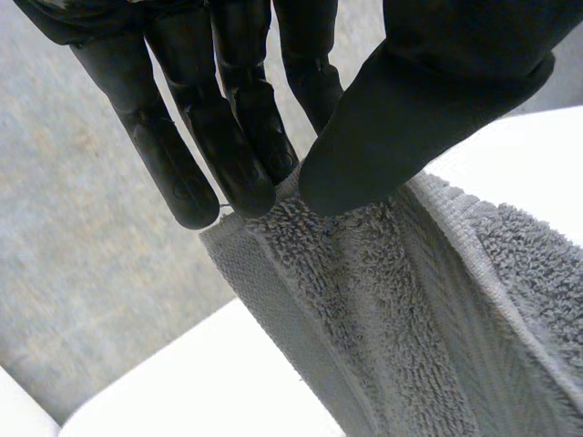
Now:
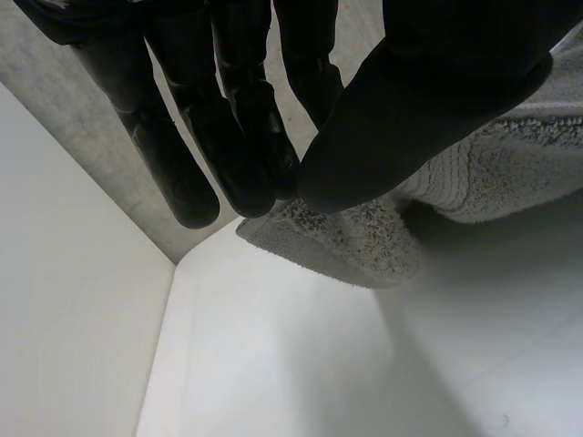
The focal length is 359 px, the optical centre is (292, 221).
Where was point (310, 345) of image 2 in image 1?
out of view
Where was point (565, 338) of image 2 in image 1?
out of view
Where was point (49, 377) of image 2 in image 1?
out of view
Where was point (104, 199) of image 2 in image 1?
out of view
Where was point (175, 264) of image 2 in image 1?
[60, 425]
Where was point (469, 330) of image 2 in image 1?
out of view
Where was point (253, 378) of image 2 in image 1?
out of view
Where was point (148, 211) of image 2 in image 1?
[36, 365]
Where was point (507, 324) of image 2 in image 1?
out of view
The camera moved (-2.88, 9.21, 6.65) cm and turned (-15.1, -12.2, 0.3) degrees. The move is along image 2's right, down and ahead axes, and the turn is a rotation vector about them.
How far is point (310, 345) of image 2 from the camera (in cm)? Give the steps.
Same point in image 1: out of view, so can't triangulate
Estimated depth ≈ 32.1 cm
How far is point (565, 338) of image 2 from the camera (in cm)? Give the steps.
Same point in image 1: out of view, so can't triangulate
Estimated depth ≈ 20.4 cm
